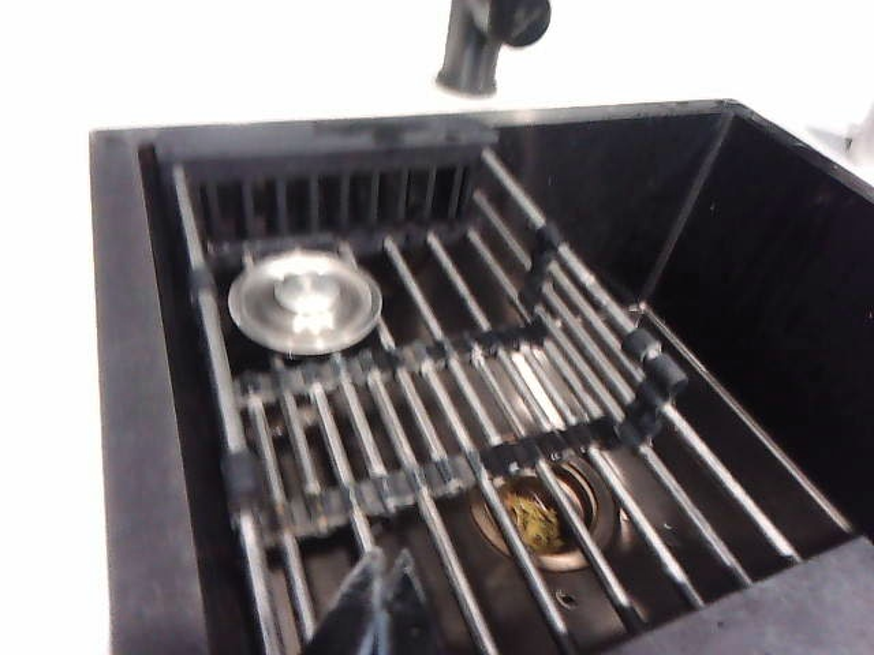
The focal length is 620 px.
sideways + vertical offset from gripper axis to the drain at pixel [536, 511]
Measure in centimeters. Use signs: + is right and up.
[+7.3, -27.4]
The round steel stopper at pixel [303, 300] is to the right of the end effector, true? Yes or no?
No
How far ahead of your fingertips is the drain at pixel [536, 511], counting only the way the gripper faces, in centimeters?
28.5
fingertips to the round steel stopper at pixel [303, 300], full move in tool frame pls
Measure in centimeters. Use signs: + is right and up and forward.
[-7.6, -7.7, +25.1]
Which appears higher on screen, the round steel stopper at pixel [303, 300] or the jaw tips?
The round steel stopper at pixel [303, 300]
